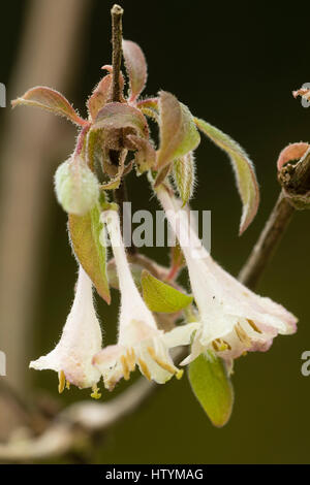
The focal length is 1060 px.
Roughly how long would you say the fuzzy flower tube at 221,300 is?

2 centimetres

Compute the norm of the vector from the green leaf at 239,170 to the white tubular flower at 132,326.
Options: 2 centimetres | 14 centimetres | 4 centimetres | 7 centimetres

2 centimetres

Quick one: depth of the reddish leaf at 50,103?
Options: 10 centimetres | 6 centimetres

10 centimetres

